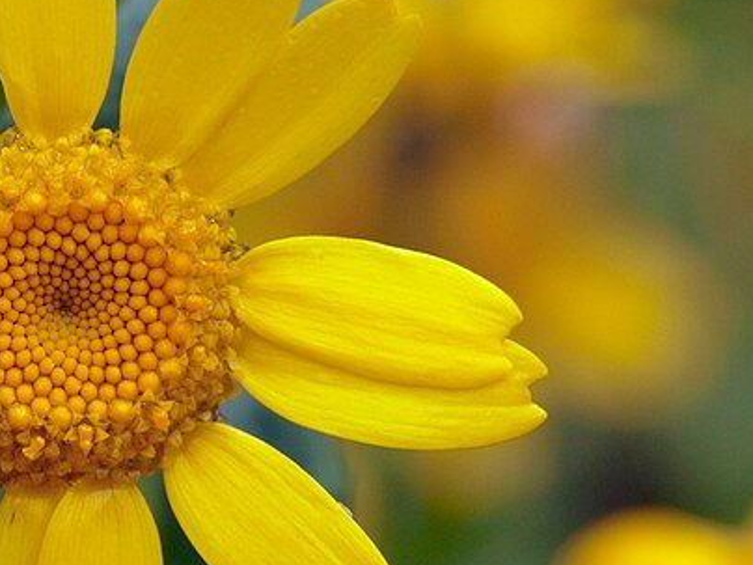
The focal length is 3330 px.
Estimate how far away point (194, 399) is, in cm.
15.4
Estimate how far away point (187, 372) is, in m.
0.15
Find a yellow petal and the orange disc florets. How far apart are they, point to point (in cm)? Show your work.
Yellow petal: pixel (388, 401), depth ≈ 14.9 cm
Orange disc florets: pixel (68, 312), depth ≈ 15.6 cm
Offset in the image plane ≈ 1.5 cm
Depth offset = 15.6 - 14.9 = 0.7 cm
Distance = √(offset in the image plane² + depth offset²) = √(1.5² + 0.7²) = 1.7 cm
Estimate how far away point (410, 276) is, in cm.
14.9
